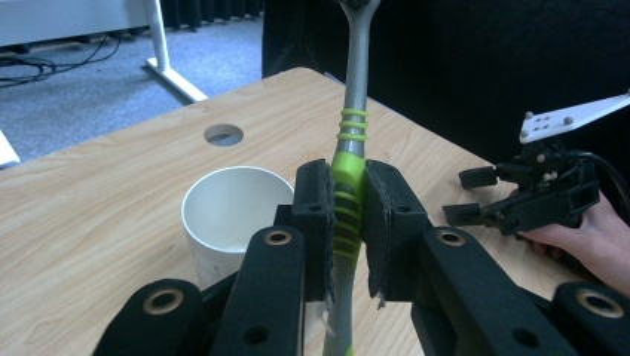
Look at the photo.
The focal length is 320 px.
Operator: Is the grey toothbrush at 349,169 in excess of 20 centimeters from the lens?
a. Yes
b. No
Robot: b
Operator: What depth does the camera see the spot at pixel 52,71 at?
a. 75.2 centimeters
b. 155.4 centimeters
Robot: b
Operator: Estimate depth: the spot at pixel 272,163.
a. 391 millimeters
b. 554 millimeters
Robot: a
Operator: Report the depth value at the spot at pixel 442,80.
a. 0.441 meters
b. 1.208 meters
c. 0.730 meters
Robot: b
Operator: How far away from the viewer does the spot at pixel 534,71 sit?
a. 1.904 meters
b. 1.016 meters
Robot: b
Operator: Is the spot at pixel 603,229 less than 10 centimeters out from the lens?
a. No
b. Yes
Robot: a
